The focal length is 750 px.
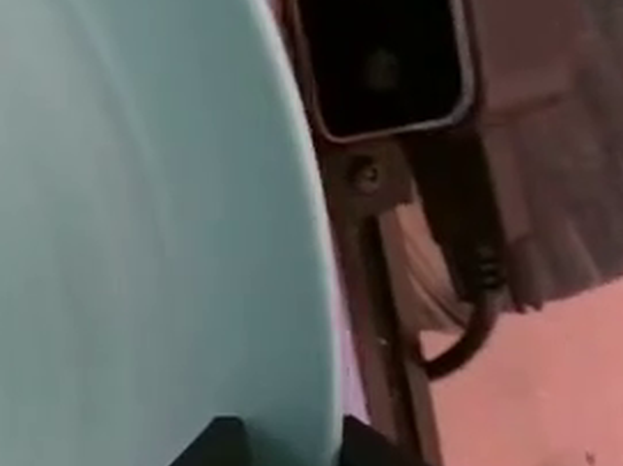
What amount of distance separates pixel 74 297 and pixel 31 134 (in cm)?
2.8

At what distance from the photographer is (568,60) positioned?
14.3 cm

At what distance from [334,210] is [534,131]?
0.933ft

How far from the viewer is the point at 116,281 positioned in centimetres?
12.1

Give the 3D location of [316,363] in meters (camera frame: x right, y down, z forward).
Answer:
(0.000, 0.017, 0.095)

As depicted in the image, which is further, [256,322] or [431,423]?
[431,423]

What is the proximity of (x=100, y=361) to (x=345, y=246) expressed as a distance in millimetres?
79

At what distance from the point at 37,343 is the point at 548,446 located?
4.237 ft

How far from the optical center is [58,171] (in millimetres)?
120

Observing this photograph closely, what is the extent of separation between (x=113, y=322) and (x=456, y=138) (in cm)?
7.4

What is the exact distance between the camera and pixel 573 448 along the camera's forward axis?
132.1cm

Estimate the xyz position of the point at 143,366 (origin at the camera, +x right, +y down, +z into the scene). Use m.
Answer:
(-0.028, 0.022, 0.119)

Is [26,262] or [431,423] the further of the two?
[431,423]

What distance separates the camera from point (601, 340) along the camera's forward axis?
1.343 meters

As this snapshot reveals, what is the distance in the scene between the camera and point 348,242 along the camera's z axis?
186mm

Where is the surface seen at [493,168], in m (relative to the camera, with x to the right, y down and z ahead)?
(0.034, -0.012, 0.148)

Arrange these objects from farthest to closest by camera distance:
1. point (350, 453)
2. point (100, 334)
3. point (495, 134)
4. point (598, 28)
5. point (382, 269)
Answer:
point (598, 28) > point (382, 269) > point (495, 134) > point (100, 334) > point (350, 453)

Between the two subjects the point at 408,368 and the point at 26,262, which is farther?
the point at 408,368

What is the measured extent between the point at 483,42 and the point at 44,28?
7.1cm

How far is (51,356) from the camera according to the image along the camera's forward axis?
0.126 meters

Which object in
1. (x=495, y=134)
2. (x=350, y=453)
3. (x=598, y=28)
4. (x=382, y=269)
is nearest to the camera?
(x=350, y=453)

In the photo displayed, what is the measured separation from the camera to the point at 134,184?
11.7 centimetres

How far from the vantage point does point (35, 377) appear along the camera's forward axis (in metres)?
0.126
